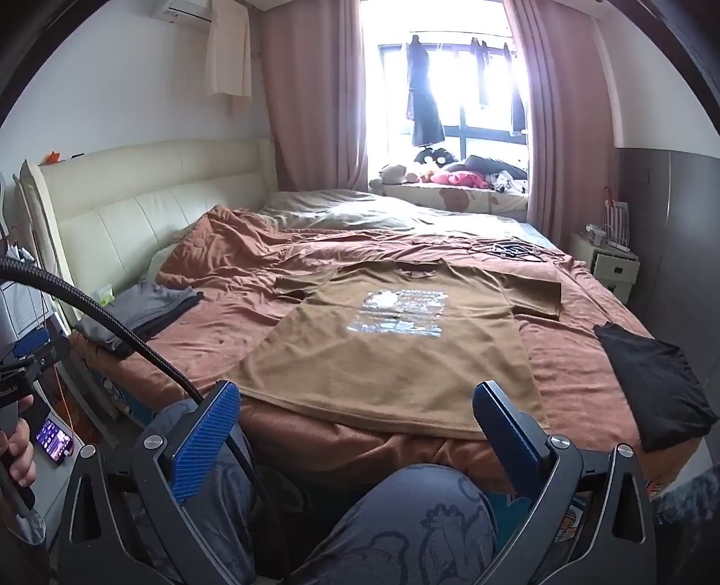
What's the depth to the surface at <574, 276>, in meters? roughly 0.734 meters
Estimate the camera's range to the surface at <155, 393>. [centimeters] roughly 40.0 centimeters
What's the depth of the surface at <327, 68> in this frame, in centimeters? roughly 135.0 centimeters
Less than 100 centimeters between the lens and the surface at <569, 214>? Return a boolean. false
